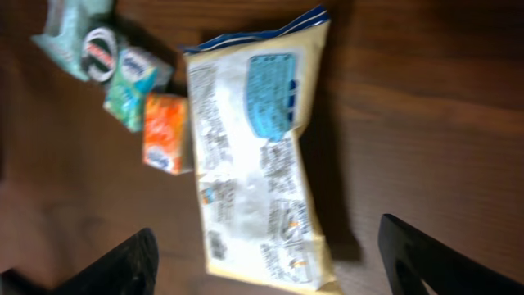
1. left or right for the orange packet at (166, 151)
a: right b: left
b
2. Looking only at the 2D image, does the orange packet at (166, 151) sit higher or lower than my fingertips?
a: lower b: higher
b
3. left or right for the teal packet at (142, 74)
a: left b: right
a
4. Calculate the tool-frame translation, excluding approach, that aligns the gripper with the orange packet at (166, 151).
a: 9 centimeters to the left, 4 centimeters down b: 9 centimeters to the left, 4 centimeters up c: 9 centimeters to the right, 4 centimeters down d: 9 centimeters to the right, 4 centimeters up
a
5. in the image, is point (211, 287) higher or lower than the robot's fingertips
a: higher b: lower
b
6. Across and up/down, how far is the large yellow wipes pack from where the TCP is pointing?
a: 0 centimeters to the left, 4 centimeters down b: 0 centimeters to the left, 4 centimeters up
b
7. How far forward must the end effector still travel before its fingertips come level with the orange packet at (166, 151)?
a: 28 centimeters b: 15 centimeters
b
